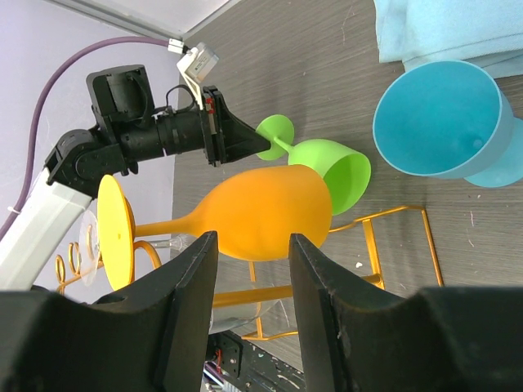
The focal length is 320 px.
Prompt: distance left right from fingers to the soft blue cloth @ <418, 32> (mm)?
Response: right: 177 mm

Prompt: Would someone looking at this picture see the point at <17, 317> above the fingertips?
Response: no

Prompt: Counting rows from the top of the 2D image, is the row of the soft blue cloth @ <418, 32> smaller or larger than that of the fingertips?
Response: smaller

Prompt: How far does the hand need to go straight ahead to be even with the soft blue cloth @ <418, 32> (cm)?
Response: 27.8 cm

